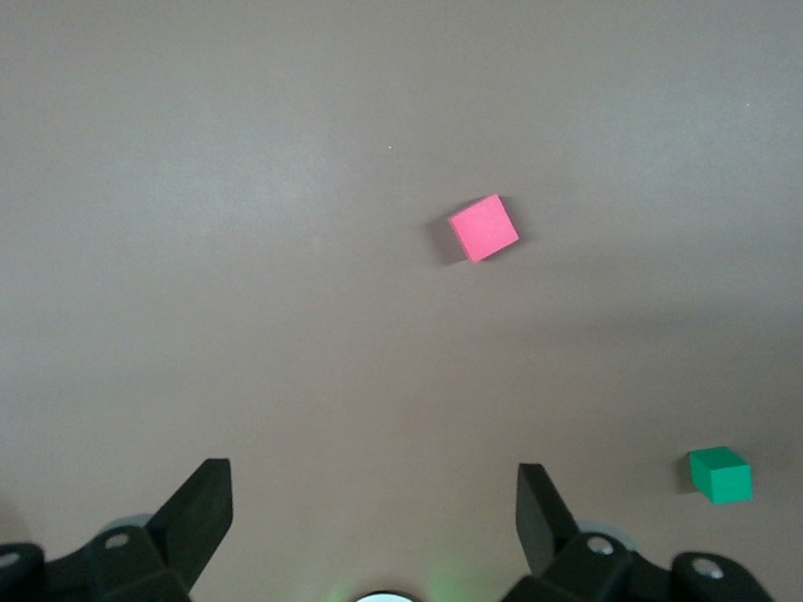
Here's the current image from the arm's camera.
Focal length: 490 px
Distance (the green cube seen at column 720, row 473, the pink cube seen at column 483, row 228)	43.8 cm
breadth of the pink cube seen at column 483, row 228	6.1 cm
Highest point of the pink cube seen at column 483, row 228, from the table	6.0 cm
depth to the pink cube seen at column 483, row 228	55.9 cm
